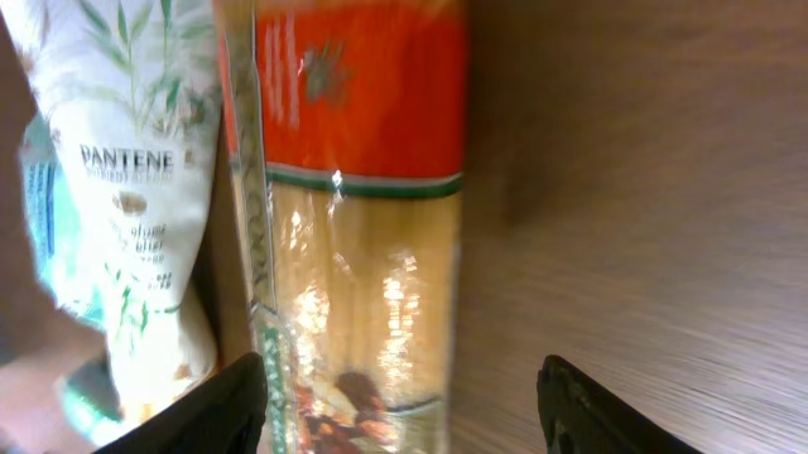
Would you say the packet at (344,68) is less than 12 cm from the gripper's fingertips? Answer yes or no.
Answer:
Yes.
Would you say the white Pantene tube at (116,56) is less than 6.4 cm from the gripper's fingertips? Answer yes or no.
Answer:
No.
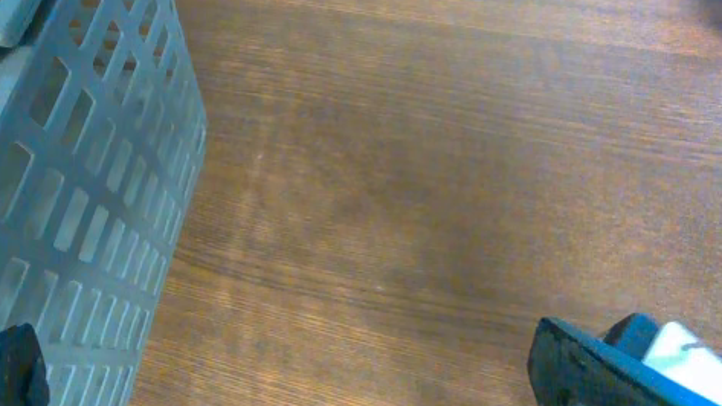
Would you say the grey plastic basket at (29,235) is less than 8.2 cm from the gripper's fingertips? Answer yes or no.
Answer:
No.
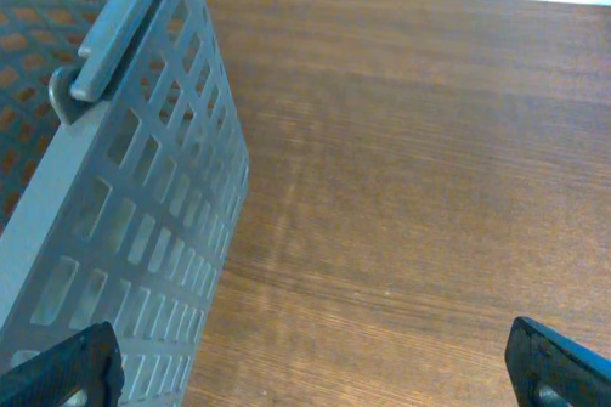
Would you say the grey plastic basket at (111,249) is less than 20 cm from the gripper's fingertips? Answer yes or no.
Answer:
Yes.
